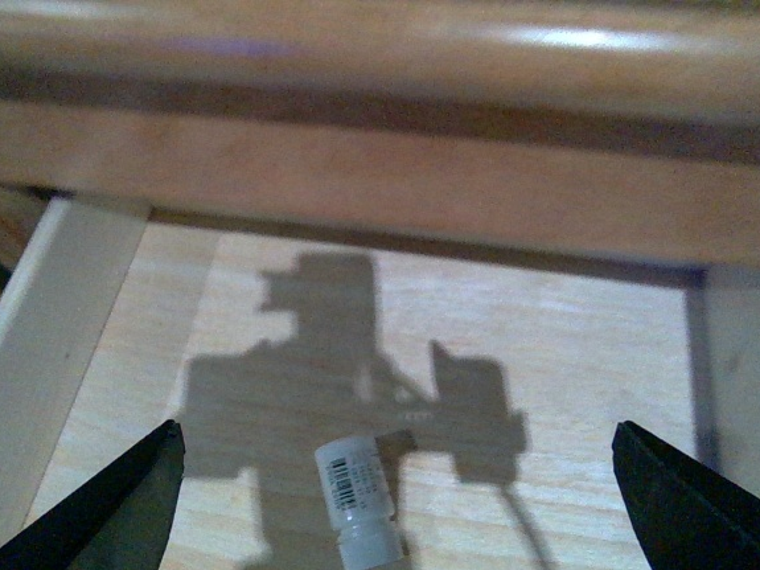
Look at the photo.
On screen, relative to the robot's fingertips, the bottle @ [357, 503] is lower.
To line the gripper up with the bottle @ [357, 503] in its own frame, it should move 0.6 cm to the left and 11.5 cm down.
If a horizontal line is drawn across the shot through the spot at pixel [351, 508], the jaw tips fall above it.
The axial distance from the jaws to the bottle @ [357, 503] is 8.5 cm.
